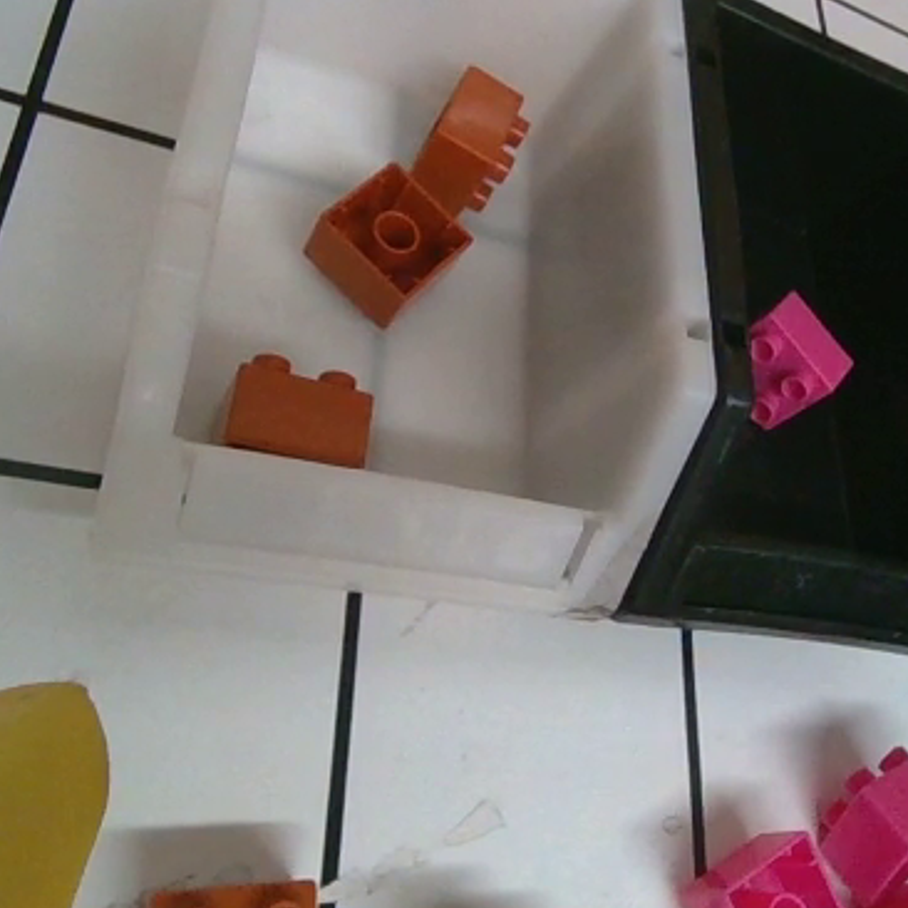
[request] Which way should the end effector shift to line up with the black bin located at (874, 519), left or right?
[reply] right
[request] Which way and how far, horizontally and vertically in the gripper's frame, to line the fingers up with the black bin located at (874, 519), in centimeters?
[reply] right by 9.9 cm, down by 11.5 cm
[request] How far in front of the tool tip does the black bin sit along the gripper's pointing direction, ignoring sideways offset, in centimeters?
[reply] about 20.1 cm
